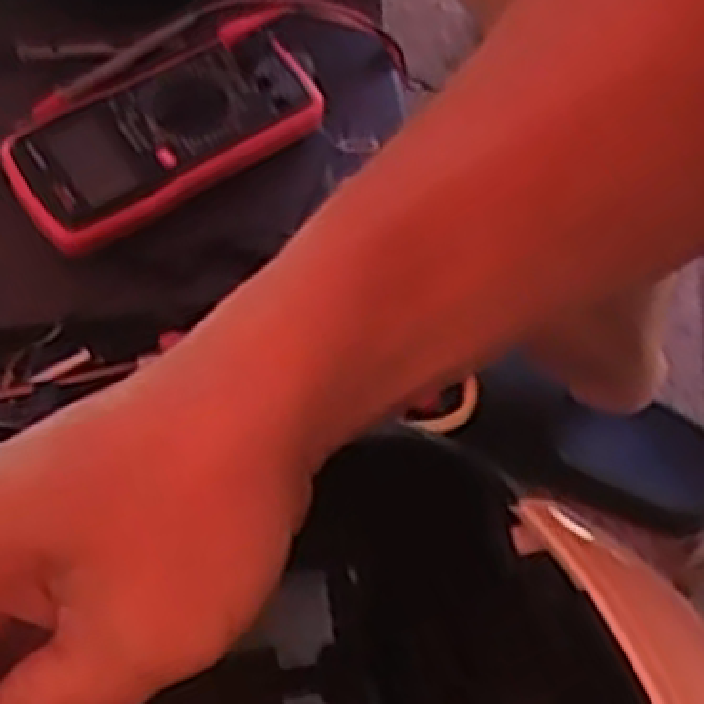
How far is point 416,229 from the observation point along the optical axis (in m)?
0.30

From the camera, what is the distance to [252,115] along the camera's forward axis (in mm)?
735

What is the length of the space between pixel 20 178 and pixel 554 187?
46.4 centimetres

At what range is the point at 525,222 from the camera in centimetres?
31.5

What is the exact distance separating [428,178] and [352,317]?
4.2 cm

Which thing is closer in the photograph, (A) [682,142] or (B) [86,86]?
(A) [682,142]

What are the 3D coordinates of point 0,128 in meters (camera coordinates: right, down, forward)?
(-0.209, -0.133, 0.745)

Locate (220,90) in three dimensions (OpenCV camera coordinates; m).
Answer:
(-0.078, -0.155, 0.748)

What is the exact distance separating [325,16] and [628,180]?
510 mm

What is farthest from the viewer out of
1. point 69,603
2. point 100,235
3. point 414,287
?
point 100,235

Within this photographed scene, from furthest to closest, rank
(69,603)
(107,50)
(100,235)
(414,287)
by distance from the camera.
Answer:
(107,50), (100,235), (414,287), (69,603)

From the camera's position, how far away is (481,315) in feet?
1.03

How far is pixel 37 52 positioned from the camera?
780 mm

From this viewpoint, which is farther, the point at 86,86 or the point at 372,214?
the point at 86,86

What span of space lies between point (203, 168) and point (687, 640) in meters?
0.45

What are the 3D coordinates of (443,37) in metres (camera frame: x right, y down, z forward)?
(0.084, -0.287, 1.161)

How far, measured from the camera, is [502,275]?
31.5cm

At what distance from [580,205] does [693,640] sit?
0.394 ft

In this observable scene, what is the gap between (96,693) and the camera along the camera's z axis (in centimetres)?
26.7

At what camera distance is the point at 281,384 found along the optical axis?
11.11 inches

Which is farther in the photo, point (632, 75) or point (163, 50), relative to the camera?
point (163, 50)

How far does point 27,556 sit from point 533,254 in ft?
0.46

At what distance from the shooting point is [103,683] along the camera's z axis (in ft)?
0.87
